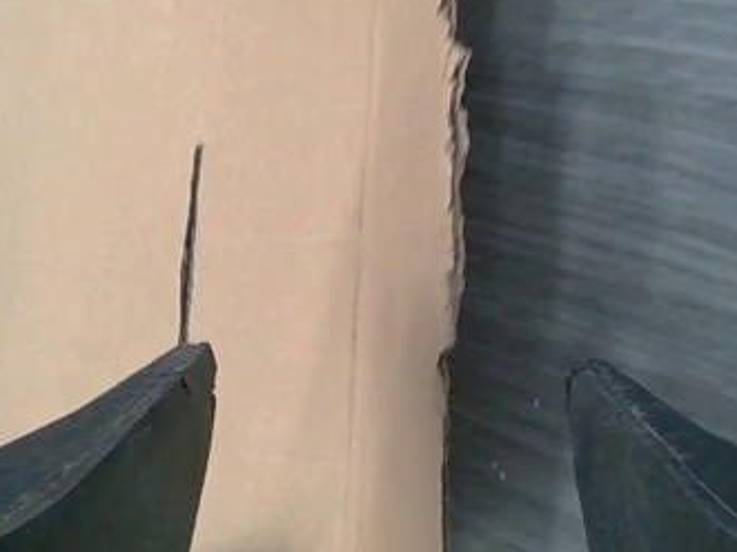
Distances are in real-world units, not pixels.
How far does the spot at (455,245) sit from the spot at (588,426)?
roughly 40 mm

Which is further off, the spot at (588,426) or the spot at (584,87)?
the spot at (584,87)

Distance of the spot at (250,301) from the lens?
roughly 240 mm

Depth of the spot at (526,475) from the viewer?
roughly 188 mm

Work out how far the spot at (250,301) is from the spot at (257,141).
roughly 45 mm

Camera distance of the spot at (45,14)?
roughly 318 mm

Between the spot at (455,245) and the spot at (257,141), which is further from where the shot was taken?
the spot at (257,141)

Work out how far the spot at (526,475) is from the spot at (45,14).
roughly 242 mm

